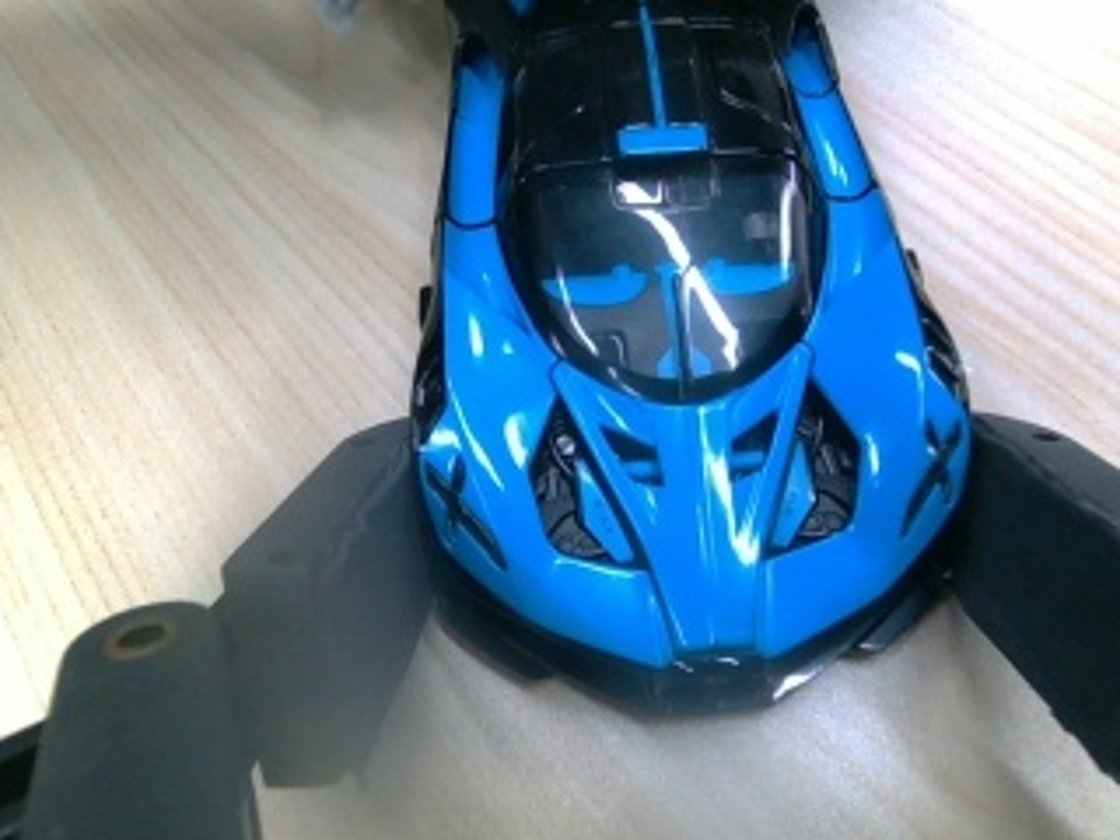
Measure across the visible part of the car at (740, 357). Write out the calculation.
Real size ≈ 6.1 cm
Edge pixels: (418, 357), (957, 357)
Size in pixels = 957 - 418 = 539 px
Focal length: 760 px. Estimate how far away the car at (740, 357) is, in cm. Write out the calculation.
Distance from the camera = focal length · real size / size in pixels = 760 · 6.1 / 539 = 8.6 cm
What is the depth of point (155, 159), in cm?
14.8
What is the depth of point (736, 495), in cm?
8.8
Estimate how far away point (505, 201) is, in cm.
10.4
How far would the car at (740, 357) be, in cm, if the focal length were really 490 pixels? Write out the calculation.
Distance from the camera = focal length · real size / size in pixels = 490 · 6.1 / 539 = 5.5 cm
